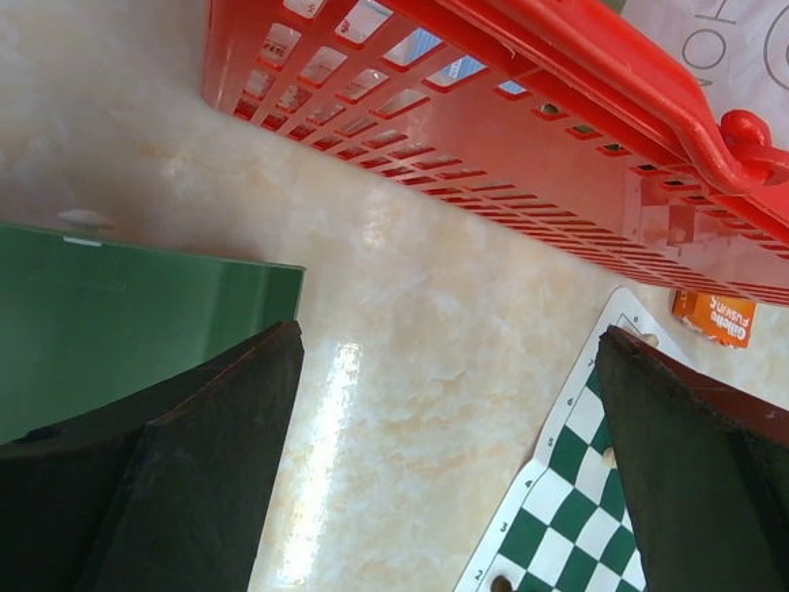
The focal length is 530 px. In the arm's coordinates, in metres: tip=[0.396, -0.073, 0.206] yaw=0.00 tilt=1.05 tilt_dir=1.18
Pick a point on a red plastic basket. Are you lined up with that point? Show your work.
Red plastic basket: at (600, 155)
Spot straight below the gripper: (269, 320)
Offset right in the picture ~ 0.065 m
Offset up in the picture ~ 0.062 m
Picture right, in the arm's axes = (cos(yaw), sin(yaw)) = (cos(0.00), sin(0.00)) = (1.000, 0.000)
Picture up, in the arm's axes = (-sin(yaw), cos(yaw)) = (0.000, 1.000)
Move = offset right * picture right + offset up * picture up = 0.065 * (1.000, 0.000) + 0.062 * (0.000, 1.000) = (0.065, 0.062) m
Target = tip + move = (0.396, -0.073) + (0.065, 0.062) = (0.461, -0.011) m
Length of the move = sqrt(0.065**2 + 0.062**2) = 0.090 m
Lined up (within 0.02 m)? 0.090 >= 0.02, so no
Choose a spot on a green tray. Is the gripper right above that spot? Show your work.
Green tray: at (104, 319)
Spot straight below the gripper: (269, 320)
Offset right in the picture ~ -0.082 m
Offset up in the picture ~ 0.002 m
Picture right, in the arm's axes = (cos(yaw), sin(yaw)) = (cos(0.00), sin(0.00)) = (1.000, 0.000)
Picture up, in the arm's axes = (-sin(yaw), cos(yaw)) = (0.000, 1.000)
Move = offset right * picture right + offset up * picture up = -0.082 * (1.000, 0.000) + 0.002 * (0.000, 1.000) = (-0.082, 0.002) m
Target = tip + move = (0.396, -0.073) + (-0.082, 0.002) = (0.314, -0.071) m
Length of the move = sqrt((-0.082)**2 + 0.002**2) = 0.082 m
Lined up (within 0.02 m)? 0.082 >= 0.02, so no
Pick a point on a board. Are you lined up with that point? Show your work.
Board: at (558, 539)
Spot straight below the gripper: (269, 320)
Offset right in the picture ~ 0.234 m
Offset up in the picture ~ -0.182 m
Picture right, in the arm's axes = (cos(yaw), sin(yaw)) = (cos(0.00), sin(0.00)) = (1.000, 0.000)
Picture up, in the arm's axes = (-sin(yaw), cos(yaw)) = (0.000, 1.000)
Move = offset right * picture right + offset up * picture up = 0.234 * (1.000, 0.000) + (-0.182) * (0.000, 1.000) = (0.234, -0.182) m
Target = tip + move = (0.396, -0.073) + (0.234, -0.182) = (0.630, -0.255) m
Length of the move = sqrt(0.234**2 + (-0.182)**2) = 0.296 m
Lined up (within 0.02 m)? 0.296 >= 0.02, so no
